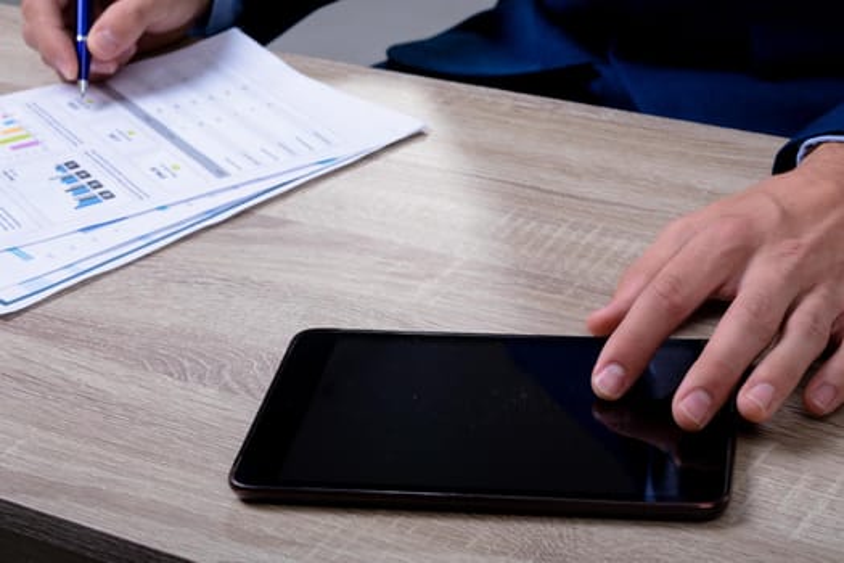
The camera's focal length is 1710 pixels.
- sensor-to-tablet distance: 70.8 cm.
- sensor-to-spot at pixel (333, 200) distance: 90.6 cm.
- sensor-to-spot at pixel (828, 361) distance: 74.5 cm.
- sensor-to-spot at pixel (174, 362) distance: 76.9 cm.
